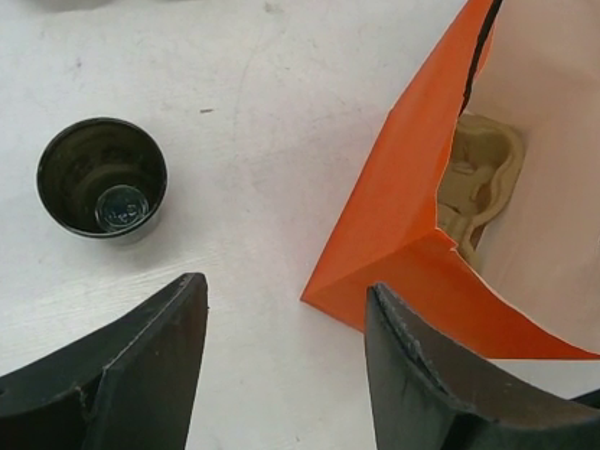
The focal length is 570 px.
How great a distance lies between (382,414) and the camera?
0.115m

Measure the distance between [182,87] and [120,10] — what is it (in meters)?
0.097

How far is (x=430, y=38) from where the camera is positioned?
0.583 meters

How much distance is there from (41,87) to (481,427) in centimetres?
53.7

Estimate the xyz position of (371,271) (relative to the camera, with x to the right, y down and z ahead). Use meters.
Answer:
(0.038, 0.025, 0.303)

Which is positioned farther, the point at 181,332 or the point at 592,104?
the point at 592,104

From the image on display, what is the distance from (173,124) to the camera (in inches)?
20.44

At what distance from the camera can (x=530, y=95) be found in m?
0.443

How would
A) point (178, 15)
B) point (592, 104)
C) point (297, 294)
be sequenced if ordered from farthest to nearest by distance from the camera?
1. point (178, 15)
2. point (297, 294)
3. point (592, 104)

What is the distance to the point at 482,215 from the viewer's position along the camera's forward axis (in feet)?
1.573

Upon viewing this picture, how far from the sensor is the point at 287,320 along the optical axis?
493mm

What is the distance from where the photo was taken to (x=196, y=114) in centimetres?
52.5

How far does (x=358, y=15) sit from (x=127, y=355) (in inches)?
21.47

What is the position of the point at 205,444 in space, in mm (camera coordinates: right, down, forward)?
(-77, 179, 459)

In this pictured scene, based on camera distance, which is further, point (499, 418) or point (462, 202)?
point (462, 202)

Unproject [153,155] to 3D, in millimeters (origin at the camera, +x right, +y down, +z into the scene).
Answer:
(-108, -51, 418)

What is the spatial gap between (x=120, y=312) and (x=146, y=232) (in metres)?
0.071

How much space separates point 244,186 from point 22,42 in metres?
0.242

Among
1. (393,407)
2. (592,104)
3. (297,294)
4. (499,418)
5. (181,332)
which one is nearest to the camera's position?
(499,418)

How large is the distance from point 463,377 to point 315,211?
1.439ft

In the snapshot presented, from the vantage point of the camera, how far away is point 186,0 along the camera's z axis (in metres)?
0.550

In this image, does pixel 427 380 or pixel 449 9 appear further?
pixel 449 9

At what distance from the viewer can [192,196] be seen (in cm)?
50.6
